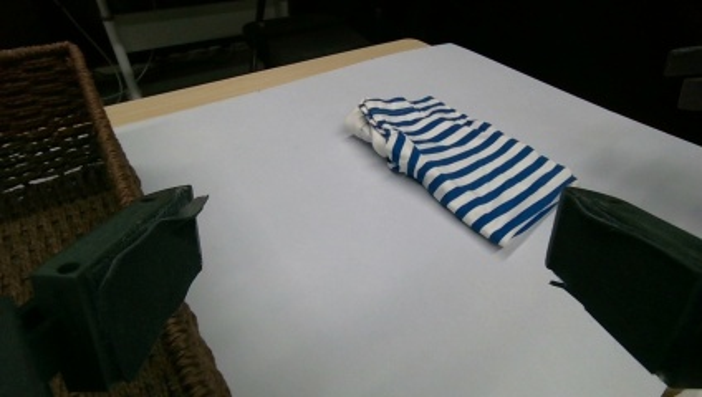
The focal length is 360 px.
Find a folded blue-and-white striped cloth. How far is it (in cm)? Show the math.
Position in the image: (464, 157)
Edge pixels: (362, 101), (544, 214)
Size in pixels = sqrt((544 - 362)^2 + (214 - 101)^2) = 214 px
Physical size: about 21.5 cm
Depth = focal length * physical size / size in pixels = 360 * 21.5 / 214 = 36.2 cm
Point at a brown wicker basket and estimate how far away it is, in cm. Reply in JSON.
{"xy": [50, 149], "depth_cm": 31.8}
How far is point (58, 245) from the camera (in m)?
0.28
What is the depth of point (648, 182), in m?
0.40
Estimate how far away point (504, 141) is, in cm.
40.0
